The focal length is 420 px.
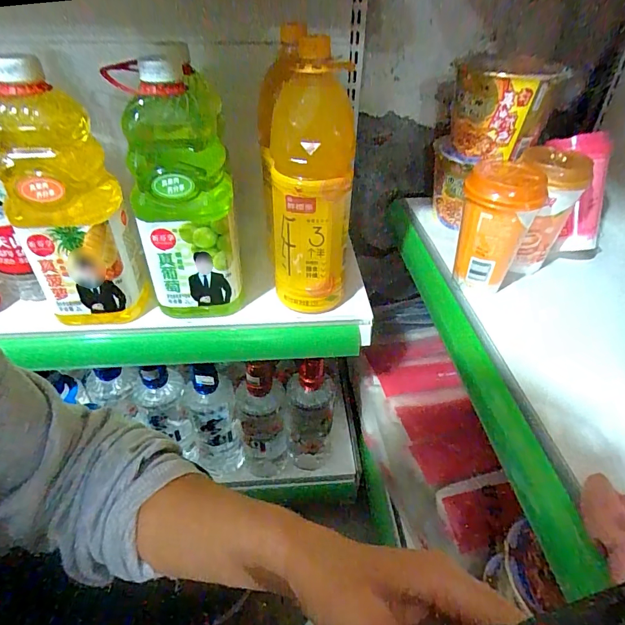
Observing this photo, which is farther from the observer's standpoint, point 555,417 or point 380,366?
point 380,366

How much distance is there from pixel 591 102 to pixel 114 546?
36.27 inches

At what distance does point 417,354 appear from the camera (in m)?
0.73

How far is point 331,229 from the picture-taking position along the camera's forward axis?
1.595 ft

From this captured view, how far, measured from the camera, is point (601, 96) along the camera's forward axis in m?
0.71

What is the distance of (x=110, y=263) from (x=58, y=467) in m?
0.26

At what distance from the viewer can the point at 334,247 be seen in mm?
507

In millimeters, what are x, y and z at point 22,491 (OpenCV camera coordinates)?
(-181, 111, 263)

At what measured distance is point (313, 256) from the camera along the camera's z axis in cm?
50.3

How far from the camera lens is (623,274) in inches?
22.83

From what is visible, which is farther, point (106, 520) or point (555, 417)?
point (555, 417)

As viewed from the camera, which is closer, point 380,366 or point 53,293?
point 53,293

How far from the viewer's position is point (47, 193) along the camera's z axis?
41.3 cm

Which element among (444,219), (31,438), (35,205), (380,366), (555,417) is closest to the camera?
(31,438)

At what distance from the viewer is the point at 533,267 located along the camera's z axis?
21.29 inches

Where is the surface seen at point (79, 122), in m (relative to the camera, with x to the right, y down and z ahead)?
(-0.219, -0.178, 0.396)

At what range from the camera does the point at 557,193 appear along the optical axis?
0.46 m

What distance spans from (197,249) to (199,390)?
0.709 feet

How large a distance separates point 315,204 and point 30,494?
0.35 m

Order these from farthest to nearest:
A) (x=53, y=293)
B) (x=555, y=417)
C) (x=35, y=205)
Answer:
(x=53, y=293) → (x=35, y=205) → (x=555, y=417)

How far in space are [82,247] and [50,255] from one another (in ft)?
0.12

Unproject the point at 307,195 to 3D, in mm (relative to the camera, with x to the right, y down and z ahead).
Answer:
(-6, -124, 447)

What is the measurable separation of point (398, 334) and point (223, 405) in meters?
0.34
